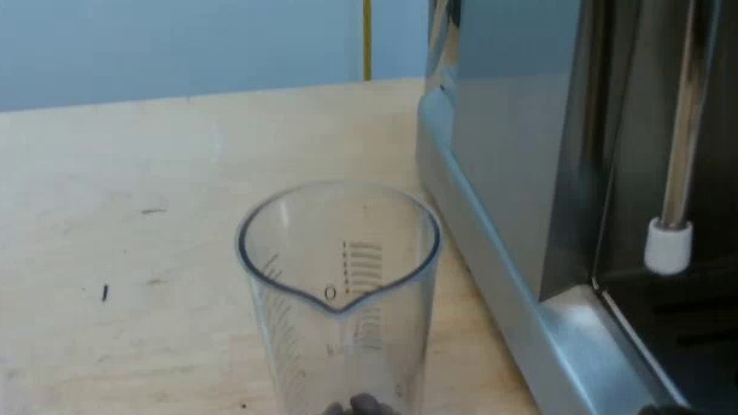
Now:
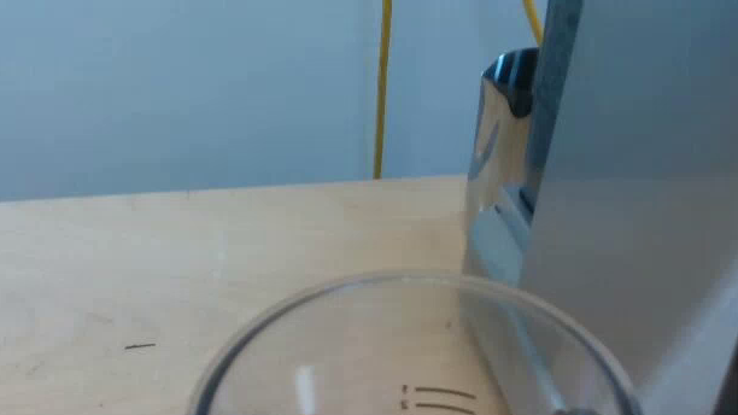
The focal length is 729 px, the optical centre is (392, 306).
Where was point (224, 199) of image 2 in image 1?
[219, 103]
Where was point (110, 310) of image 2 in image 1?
[127, 187]
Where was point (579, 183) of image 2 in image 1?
[484, 40]
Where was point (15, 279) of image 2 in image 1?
[47, 167]
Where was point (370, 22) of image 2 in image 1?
out of view
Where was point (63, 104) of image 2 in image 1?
[72, 44]
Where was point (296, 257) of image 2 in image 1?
[281, 145]
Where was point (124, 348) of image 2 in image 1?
[141, 213]
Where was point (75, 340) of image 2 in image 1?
[100, 209]
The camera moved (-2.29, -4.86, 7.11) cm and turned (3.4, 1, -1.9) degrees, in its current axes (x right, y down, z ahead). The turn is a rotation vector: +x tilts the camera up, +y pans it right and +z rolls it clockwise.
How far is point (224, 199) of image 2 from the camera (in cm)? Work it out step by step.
In image 1: (219, 103)
Lens distortion: small
With the camera's turn undone = (219, 103) rotated by (-3.4, -1, 1.9) degrees = (214, 142)
Disparity in y = 142 - 199 = -57 px
Pixels from centre = 142 - 306 = -164 px
Depth = (focal length · move down - pixels from centre · move ahead) / disparity = (729 · (-4.86) - (-164) · 7.11) / (-57) = (-3542.94 - (-1166.04)) / (-57) = -2376.9 / (-57) = 41.7 cm
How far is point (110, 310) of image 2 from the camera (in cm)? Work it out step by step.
In image 1: (127, 187)
Lens distortion: small
With the camera's turn undone = (127, 187) rotated by (-3.4, -1, 1.9) degrees = (118, 222)
Disparity in y = 222 - 310 = -88 px
Pixels from centre = 222 - 306 = -84 px
Depth = (focal length · move down - pixels from centre · move ahead) / disparity = (729 · (-4.86) - (-84) · 7.11) / (-88) = (-3542.94 - (-597.24)) / (-88) = -2945.7 / (-88) = 33.5 cm
